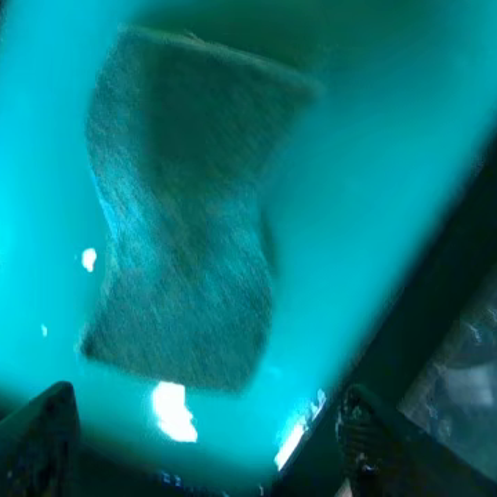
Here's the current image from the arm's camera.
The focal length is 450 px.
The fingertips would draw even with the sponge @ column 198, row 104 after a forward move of 2.7 inches.
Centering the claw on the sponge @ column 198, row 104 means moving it 0.1 inches left and 2.1 inches up.
